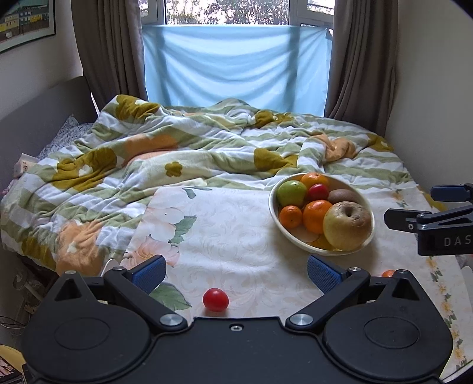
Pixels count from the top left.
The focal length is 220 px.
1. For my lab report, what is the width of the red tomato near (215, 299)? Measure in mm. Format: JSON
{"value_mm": 33}
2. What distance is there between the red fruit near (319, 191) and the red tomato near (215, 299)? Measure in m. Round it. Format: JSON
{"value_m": 0.23}
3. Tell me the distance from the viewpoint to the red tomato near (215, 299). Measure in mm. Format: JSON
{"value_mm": 250}
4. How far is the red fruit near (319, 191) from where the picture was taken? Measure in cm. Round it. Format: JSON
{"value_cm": 35}
